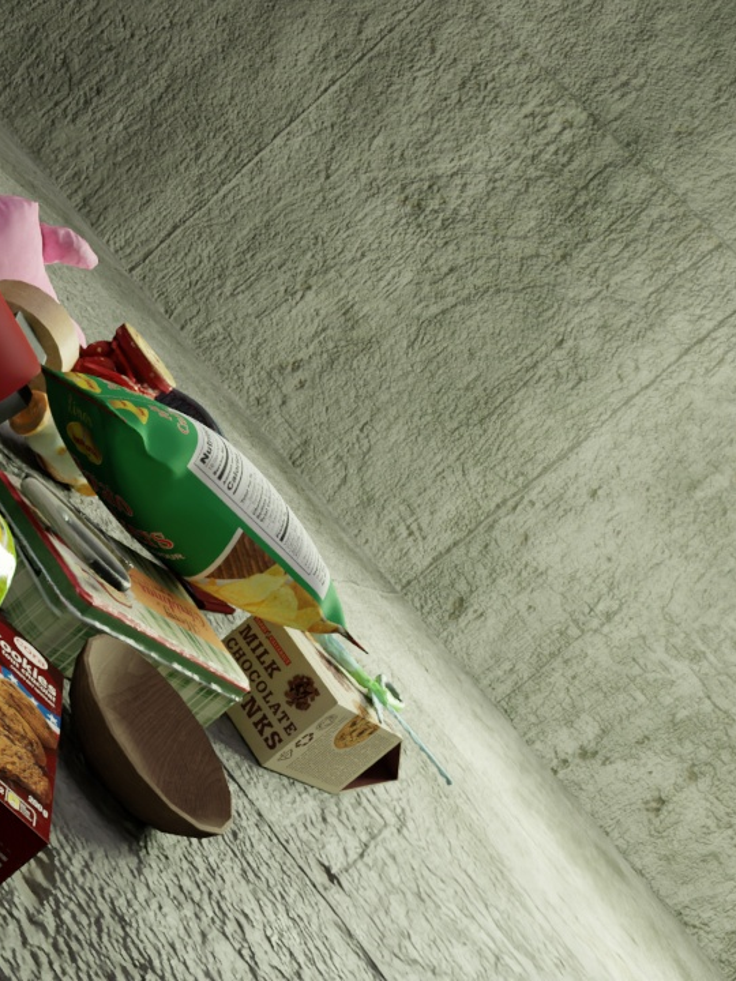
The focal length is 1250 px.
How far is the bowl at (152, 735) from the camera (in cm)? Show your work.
Edges: (86, 643), (221, 833)
Physical size across the view ≈ 11.8 cm
Apparent size = √((221 − 86)² + (833 − 643)²) = 233 px
Depth = focal length × physical size ÷ apparent size = 1250 × 11.8 ÷ 233 = 63.3 cm
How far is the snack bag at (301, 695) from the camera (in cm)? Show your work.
Edges: (238, 624), (394, 780)
Physical size across the view ≈ 16.9 cm
Apparent size = √((394 − 238)² + (780 − 624)²) = 221 px
Depth = focal length × physical size ÷ apparent size = 1250 × 16.9 ÷ 221 = 95.6 cm
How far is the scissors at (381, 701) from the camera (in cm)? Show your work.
Edges: (316, 634), (452, 779)
Physical size across the view ≈ 15.2 cm
Apparent size = √((452 − 316)² + (779 − 634)²) = 199 px
Depth = focal length × physical size ÷ apparent size = 1250 × 15.2 ÷ 199 = 95.5 cm
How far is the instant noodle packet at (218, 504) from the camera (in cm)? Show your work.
Edges: (62, 370), (326, 632)
Physical size across the view ≈ 25.3 cm
Apparent size = √((326 − 62)² + (632 − 370)²) = 372 px
Depth = focal length × physical size ÷ apparent size = 1250 × 25.3 ÷ 372 = 85.0 cm
